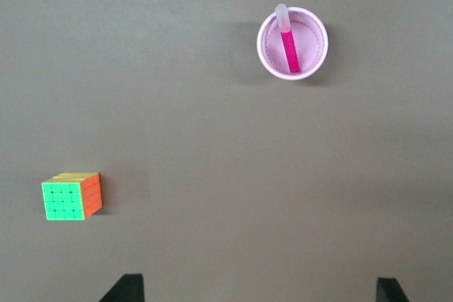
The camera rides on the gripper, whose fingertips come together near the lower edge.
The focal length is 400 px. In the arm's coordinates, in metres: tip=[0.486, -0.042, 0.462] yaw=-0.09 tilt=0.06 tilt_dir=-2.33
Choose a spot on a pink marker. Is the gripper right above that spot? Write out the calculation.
Pink marker: at (280, 9)
Where the gripper would land: (289, 150)
Offset right in the image ≈ -0.005 m
Offset up in the image ≈ 0.188 m
Image right, in the arm's axes = (cos(yaw), sin(yaw)) = (cos(-0.09), sin(-0.09)) = (0.996, -0.090)
Image up, in the arm's axes = (-sin(yaw), cos(yaw)) = (0.090, 0.996)
Move = offset right × image right + offset up × image up = -0.005 × (0.996, -0.090) + 0.188 × (0.090, 0.996) = (0.012, 0.188) m
Target = tip + move = (0.486, -0.042) + (0.012, 0.188) = (0.498, 0.146) m
Distance to move = √(0.012² + 0.188²) = 0.188 m
Lined up (within 0.02 m)? 0.188 ≥ 0.02, so no
